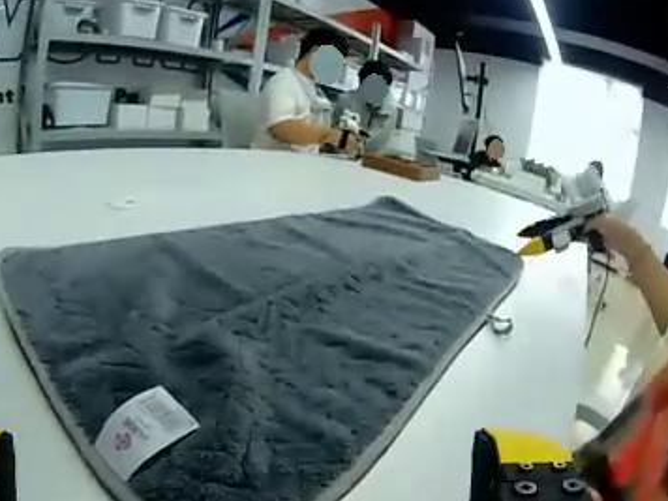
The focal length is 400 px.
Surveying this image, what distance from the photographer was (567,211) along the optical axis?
2.020 ft

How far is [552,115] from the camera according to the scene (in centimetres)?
496.0

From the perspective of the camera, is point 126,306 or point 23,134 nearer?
point 126,306

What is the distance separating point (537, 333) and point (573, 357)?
2.07 inches

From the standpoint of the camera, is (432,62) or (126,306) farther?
(432,62)

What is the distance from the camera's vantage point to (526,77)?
16.788 feet

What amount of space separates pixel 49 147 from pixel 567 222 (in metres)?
2.64

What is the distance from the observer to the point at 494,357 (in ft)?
1.07

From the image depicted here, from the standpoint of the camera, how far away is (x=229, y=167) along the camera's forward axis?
0.95 m

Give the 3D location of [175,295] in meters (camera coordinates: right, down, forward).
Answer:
(-0.127, 0.036, 0.301)

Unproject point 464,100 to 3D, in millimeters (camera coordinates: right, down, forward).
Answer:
(773, -829, 2062)

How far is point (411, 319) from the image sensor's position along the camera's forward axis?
0.36 metres

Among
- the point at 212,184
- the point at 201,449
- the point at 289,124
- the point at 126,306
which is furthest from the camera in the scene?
the point at 289,124

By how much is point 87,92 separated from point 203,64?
118.5 cm

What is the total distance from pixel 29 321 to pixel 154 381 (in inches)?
4.31

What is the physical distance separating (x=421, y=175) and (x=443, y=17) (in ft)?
14.88

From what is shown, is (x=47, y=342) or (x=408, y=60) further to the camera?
(x=408, y=60)

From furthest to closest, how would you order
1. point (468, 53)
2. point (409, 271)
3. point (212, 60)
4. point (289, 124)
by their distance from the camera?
1. point (468, 53)
2. point (212, 60)
3. point (289, 124)
4. point (409, 271)

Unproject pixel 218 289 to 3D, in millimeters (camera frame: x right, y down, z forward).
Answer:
(-98, 34, 327)

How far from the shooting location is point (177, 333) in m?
0.25

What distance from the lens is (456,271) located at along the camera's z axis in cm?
51.9

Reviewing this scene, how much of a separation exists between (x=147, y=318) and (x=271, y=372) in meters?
0.10

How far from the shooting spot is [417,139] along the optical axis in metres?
4.69
